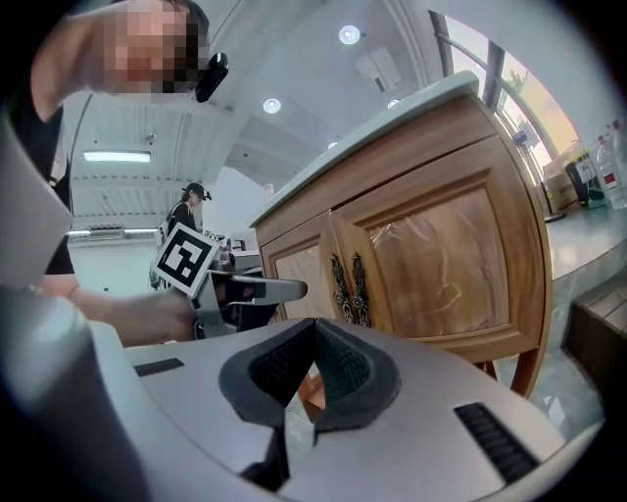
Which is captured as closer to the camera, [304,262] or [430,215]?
[430,215]

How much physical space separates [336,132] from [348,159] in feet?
21.834

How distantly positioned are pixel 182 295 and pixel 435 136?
373mm

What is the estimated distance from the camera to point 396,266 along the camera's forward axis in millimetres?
197

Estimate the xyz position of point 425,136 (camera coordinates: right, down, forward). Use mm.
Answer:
(153, -152, 148)

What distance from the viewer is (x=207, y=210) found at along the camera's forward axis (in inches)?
109.83

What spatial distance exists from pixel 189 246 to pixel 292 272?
0.812 ft

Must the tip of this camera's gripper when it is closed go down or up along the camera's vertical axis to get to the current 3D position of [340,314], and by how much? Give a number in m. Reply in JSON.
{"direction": "down", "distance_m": 0.072}

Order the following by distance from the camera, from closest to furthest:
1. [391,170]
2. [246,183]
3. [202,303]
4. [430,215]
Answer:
1. [202,303]
2. [430,215]
3. [391,170]
4. [246,183]

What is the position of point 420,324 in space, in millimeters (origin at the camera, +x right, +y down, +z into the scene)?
(154, 112, 174)

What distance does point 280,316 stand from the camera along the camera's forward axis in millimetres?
415

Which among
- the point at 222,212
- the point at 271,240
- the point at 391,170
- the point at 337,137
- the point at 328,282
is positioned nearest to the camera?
the point at 391,170

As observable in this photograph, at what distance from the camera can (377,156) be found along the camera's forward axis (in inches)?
7.80

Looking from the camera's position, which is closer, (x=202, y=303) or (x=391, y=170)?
(x=202, y=303)

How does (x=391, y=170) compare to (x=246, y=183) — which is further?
(x=246, y=183)

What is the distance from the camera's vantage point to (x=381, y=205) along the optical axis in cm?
20.0

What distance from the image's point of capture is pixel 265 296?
16.9 centimetres

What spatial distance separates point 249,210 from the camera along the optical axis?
12.555ft

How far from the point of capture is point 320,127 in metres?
4.766

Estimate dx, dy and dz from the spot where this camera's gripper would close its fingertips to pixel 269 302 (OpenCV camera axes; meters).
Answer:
(-0.048, 0.015, 0.064)

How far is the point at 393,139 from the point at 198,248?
0.297m

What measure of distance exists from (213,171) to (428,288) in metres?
3.473

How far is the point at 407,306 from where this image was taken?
188 mm

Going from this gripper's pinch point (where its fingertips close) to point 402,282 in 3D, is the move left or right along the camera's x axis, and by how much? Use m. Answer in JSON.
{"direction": "right", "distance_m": 0.133}

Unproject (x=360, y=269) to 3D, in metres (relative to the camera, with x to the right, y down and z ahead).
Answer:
(0.071, 0.035, 0.225)

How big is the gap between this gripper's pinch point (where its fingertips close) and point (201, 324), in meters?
0.128

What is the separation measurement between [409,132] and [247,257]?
40.19 inches
